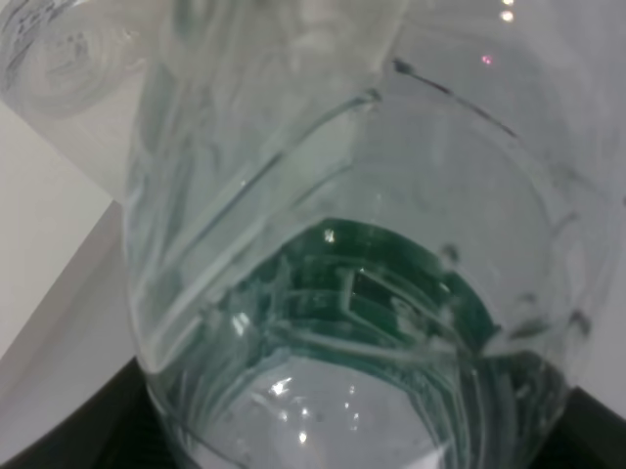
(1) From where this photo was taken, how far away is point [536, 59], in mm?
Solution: 297 mm
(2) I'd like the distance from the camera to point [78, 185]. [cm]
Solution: 27.1 cm
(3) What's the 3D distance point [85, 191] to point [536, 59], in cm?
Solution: 22.9 cm
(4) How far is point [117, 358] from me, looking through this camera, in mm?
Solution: 330 mm
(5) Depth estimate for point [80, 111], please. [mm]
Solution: 238 mm
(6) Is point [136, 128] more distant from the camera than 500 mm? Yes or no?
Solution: no
